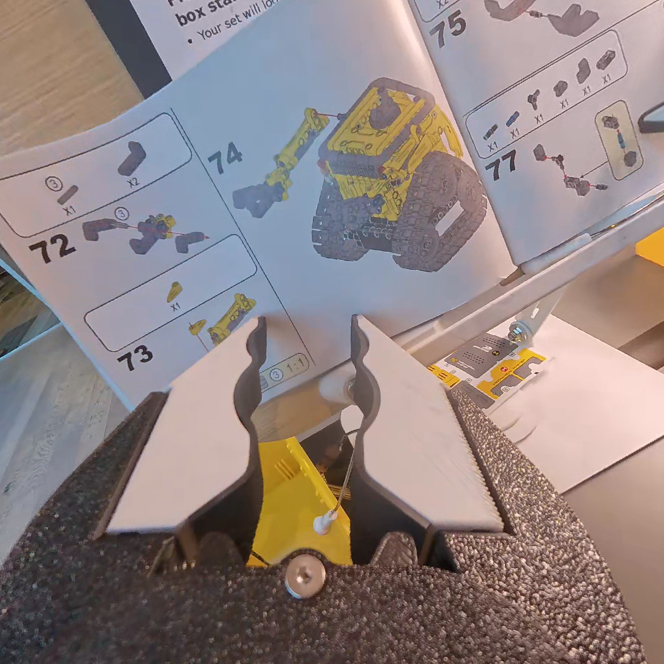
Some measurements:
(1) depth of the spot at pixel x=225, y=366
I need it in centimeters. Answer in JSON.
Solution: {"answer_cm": 10.2}
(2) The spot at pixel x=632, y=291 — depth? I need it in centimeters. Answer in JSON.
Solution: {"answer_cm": 33.8}
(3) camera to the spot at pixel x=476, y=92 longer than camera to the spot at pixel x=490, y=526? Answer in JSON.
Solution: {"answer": true}
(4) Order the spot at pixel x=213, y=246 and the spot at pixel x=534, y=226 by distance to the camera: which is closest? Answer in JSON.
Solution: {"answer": "spot at pixel x=213, y=246"}
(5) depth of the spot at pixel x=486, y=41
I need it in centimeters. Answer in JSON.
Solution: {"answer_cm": 15.1}
